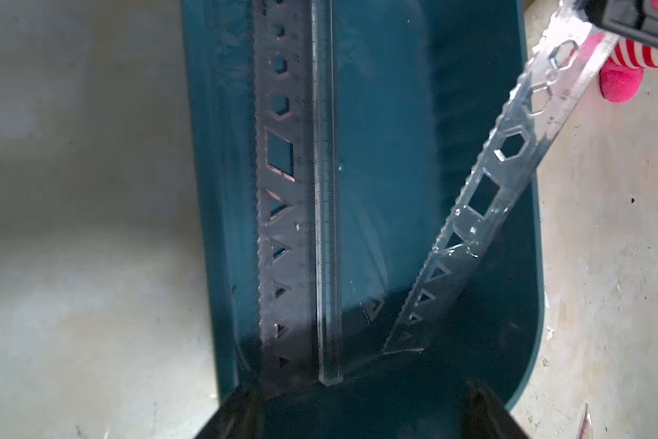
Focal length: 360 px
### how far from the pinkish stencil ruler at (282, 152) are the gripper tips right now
11.7cm

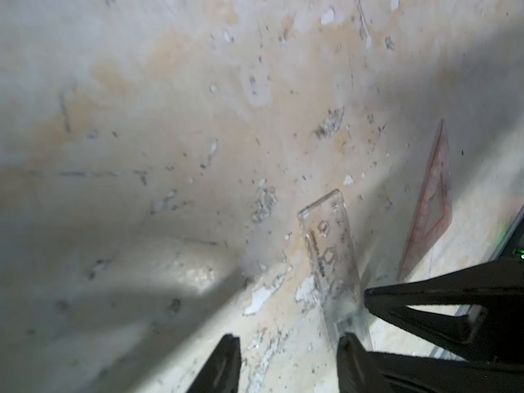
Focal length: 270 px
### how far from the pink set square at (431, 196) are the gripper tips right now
17.4cm

